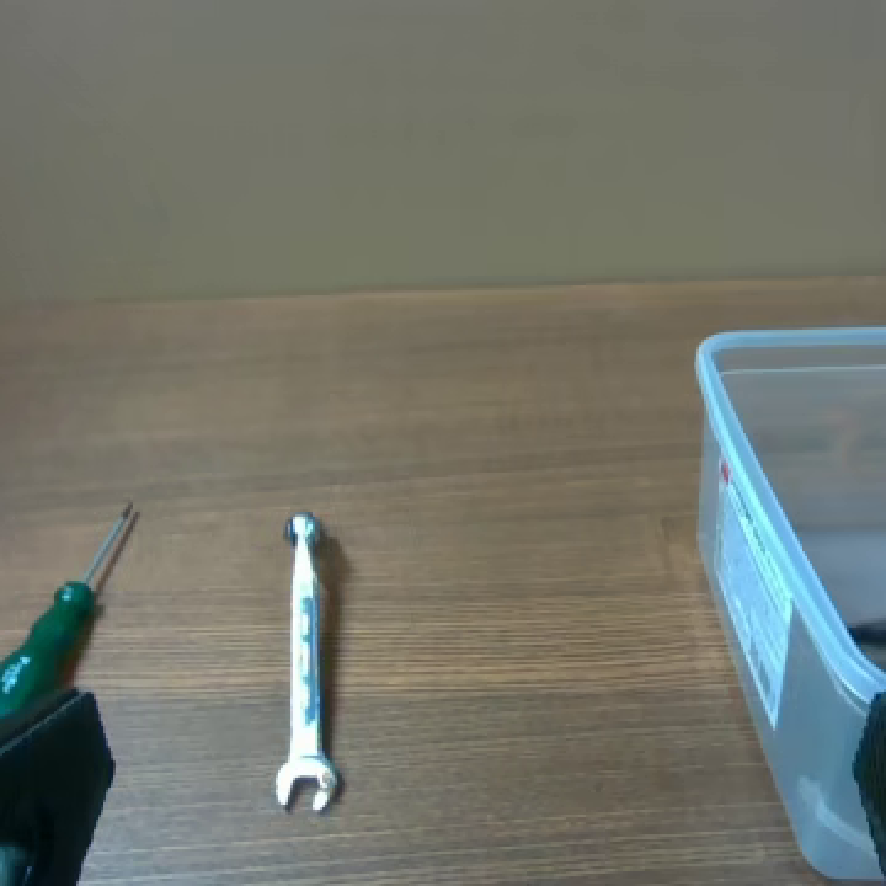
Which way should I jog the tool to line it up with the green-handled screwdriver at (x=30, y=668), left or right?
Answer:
Hmm, left.
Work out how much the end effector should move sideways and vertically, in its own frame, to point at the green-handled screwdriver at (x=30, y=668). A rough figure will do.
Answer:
Shift 17 cm to the left and 13 cm down.
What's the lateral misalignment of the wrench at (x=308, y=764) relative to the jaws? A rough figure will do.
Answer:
Probably 6 cm to the left.
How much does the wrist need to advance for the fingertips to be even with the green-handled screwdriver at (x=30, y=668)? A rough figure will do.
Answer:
About 16 cm along the axis.
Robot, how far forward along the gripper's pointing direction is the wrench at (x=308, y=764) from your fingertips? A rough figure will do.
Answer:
Approx. 12 cm.
